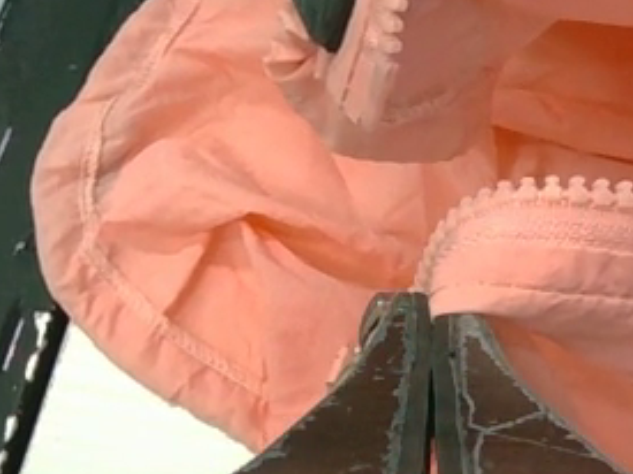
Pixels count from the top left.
Estimate the depth separation of the point at (93, 364) relative to the point at (406, 109).
(a) 16.2 centimetres (b) 47.9 centimetres (c) 27.9 centimetres
(a) 16.2 centimetres

Estimate the distance that separates the point at (406, 109) and the point at (351, 277).
(a) 93.6 centimetres (b) 28.1 centimetres (c) 15.4 centimetres (d) 51.3 centimetres
(c) 15.4 centimetres

How far is the point at (208, 403) to the point at (93, 364)?
(a) 3.0 centimetres (b) 2.1 centimetres (c) 4.3 centimetres (d) 6.1 centimetres
(c) 4.3 centimetres

Report the depth value at the point at (351, 277).
(a) 17.1 centimetres (b) 33.1 centimetres
(b) 33.1 centimetres

camera to the point at (208, 403) distance pls
(a) 62.3 centimetres (b) 118.1 centimetres (c) 32.8 centimetres
(c) 32.8 centimetres

